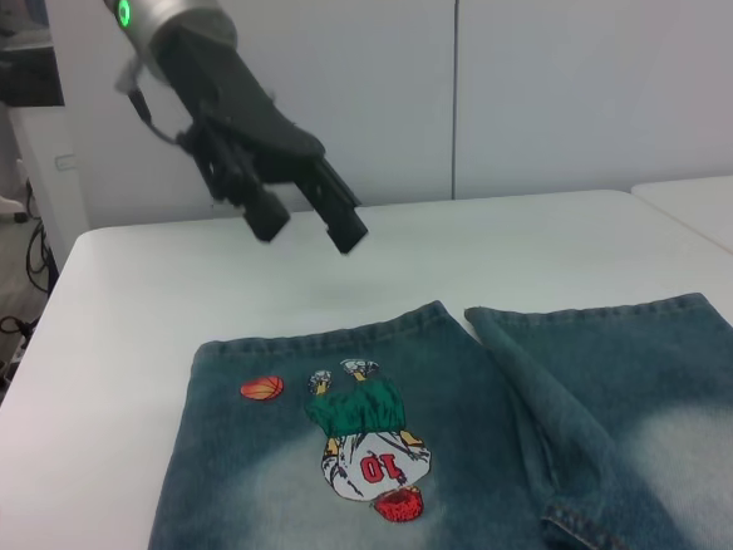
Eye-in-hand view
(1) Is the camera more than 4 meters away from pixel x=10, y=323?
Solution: nope
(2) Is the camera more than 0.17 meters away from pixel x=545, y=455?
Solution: yep
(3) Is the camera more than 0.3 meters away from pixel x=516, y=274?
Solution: yep
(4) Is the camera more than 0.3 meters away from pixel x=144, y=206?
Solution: yep
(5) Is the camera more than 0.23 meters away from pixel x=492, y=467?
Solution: yep
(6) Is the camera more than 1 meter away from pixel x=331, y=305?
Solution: nope
